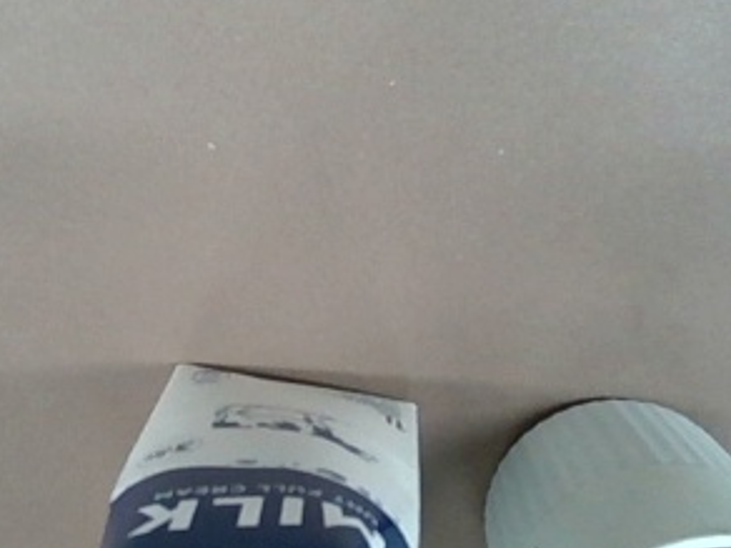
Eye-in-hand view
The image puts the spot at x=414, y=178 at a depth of 28.4 cm.
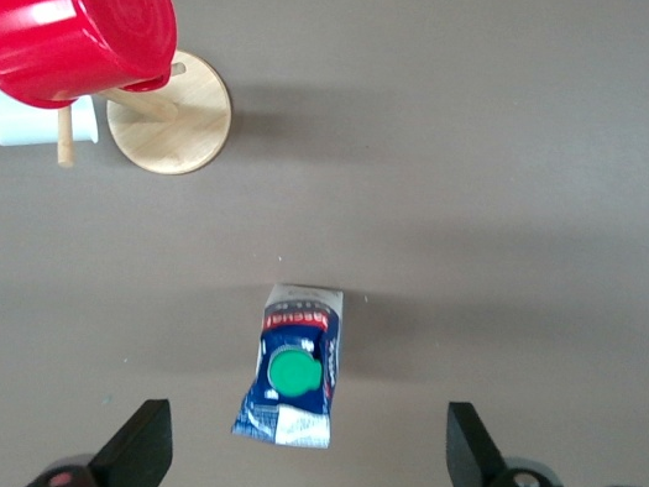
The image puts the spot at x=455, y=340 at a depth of 52.5 cm.
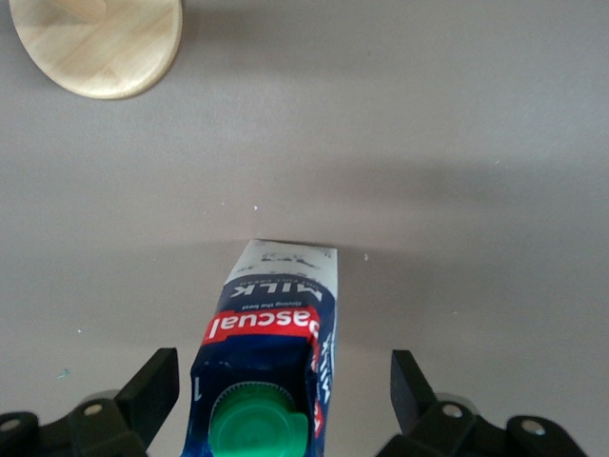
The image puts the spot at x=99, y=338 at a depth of 34.5 cm.
